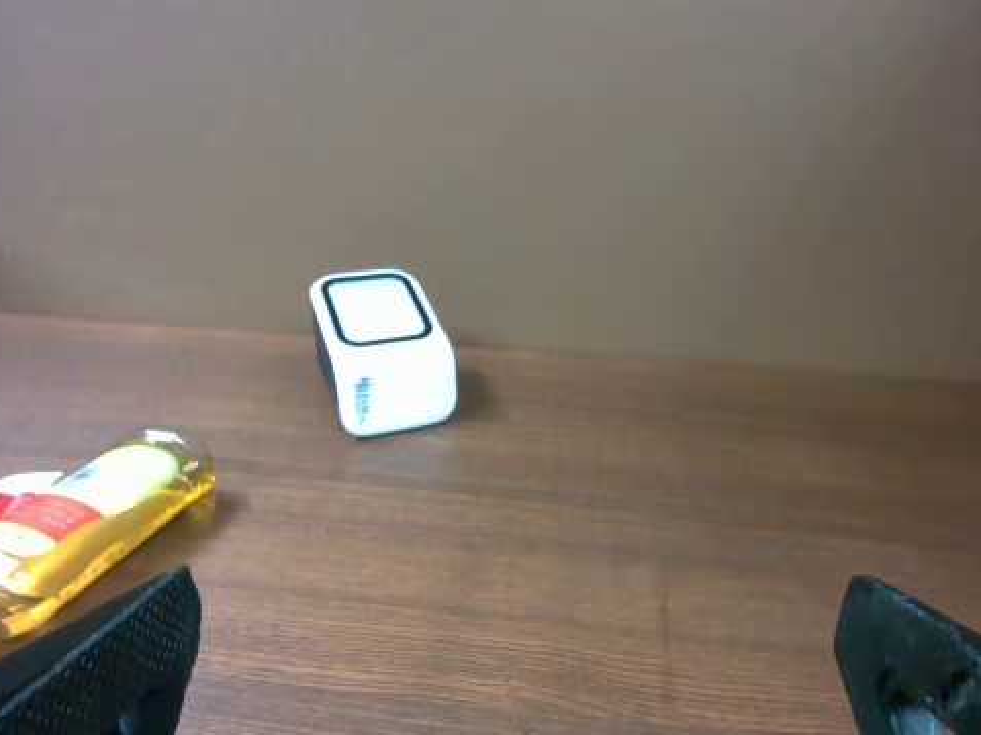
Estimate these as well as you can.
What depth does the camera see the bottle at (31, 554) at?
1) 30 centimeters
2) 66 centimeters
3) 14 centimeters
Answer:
1
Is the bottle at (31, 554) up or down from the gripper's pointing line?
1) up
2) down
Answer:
2
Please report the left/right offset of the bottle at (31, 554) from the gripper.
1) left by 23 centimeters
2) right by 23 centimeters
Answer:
1
